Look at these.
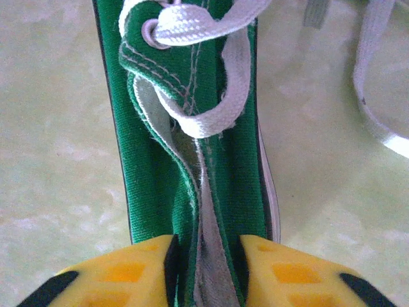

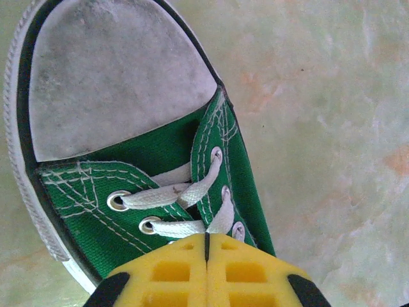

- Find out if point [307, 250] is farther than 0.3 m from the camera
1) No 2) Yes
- 1
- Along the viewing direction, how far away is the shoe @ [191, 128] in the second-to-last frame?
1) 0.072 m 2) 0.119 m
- 1
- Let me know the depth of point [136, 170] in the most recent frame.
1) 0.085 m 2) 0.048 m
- 1
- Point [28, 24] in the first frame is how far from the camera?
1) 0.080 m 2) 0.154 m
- 2
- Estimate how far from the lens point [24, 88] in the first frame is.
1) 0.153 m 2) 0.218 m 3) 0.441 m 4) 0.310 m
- 1
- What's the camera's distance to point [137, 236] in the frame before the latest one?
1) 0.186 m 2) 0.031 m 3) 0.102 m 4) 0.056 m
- 3
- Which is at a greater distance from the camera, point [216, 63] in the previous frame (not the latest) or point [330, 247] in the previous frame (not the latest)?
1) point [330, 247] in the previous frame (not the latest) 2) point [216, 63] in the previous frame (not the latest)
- 1
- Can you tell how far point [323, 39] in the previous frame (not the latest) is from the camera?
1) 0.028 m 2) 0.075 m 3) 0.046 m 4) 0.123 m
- 4
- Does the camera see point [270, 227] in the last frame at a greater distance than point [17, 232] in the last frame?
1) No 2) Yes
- 2
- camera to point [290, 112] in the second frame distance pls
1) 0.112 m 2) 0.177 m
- 2
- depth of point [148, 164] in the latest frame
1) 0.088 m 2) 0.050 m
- 1
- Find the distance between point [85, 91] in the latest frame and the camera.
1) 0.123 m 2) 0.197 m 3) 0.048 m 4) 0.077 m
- 4
